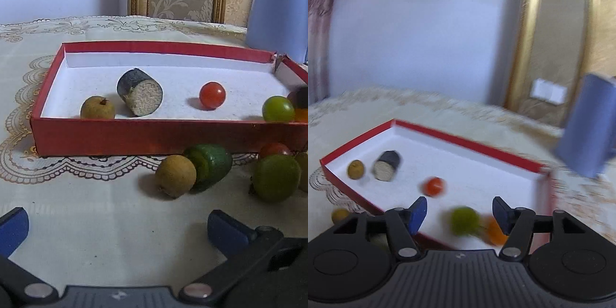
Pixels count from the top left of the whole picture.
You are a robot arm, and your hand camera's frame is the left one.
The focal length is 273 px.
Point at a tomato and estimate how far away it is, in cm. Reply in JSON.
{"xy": [212, 94], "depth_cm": 24.8}
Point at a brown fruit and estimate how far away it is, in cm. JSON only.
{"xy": [97, 107], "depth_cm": 20.5}
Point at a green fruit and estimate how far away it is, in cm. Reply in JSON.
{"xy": [278, 109], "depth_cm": 21.6}
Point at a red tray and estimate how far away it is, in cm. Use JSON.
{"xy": [185, 136], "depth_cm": 18.5}
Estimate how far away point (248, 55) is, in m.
0.336
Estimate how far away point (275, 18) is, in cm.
40.9
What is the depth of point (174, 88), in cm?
28.8
